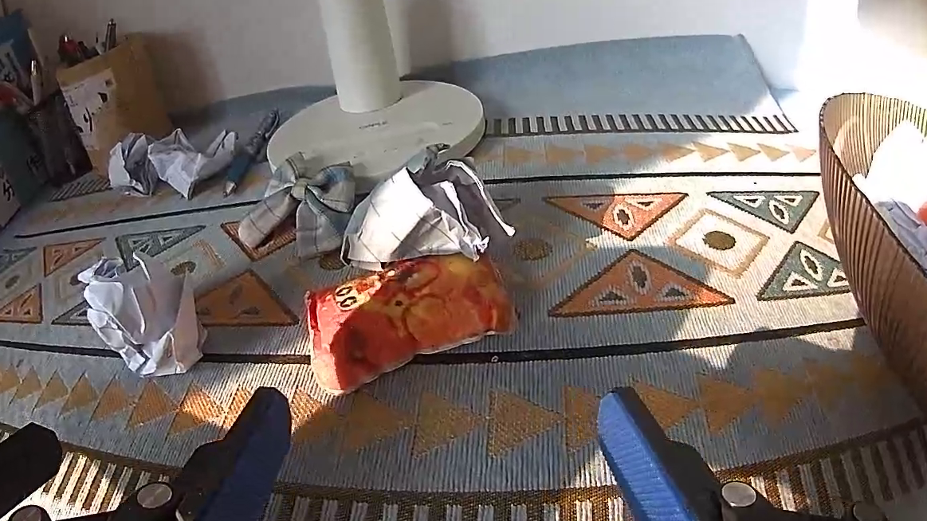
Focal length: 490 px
> One person says the blue pen located at (246,150) is left of the red snack packet located at (424,305) in the camera view; another says right. Which word did the correct person use: right or left?
Left.
> Suppose the red snack packet located at (424,305) and the blue pen located at (246,150) trade spots. Would the red snack packet located at (424,305) then be the one farther right in the image?
No.
